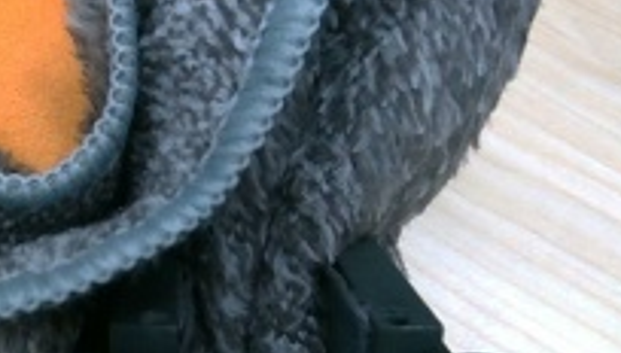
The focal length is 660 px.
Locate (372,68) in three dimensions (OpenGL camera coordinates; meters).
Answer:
(0.008, 0.014, -0.092)

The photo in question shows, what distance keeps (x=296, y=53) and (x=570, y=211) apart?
0.17 meters

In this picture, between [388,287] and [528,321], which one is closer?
[388,287]

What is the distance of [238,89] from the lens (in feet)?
0.27

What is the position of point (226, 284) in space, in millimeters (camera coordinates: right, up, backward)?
(-11, -14, -87)

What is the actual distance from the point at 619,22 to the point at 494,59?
7.88 inches

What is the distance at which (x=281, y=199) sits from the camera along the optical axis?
0.296 ft

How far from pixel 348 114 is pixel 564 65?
0.626ft

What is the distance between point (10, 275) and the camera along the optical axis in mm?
72

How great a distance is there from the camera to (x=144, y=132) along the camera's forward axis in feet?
0.27

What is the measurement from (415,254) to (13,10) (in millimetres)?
149

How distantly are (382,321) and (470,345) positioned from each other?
0.440 ft

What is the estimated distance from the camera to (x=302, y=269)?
0.292ft

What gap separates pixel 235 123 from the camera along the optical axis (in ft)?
0.26

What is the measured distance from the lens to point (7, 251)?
0.251 feet

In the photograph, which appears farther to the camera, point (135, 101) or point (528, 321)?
point (528, 321)

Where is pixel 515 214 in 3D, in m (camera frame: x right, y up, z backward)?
(0.064, -0.013, -0.226)

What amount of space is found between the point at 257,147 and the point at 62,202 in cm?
2.5

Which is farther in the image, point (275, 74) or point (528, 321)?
point (528, 321)

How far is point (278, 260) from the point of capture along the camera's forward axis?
3.49 inches

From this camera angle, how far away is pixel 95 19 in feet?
0.28
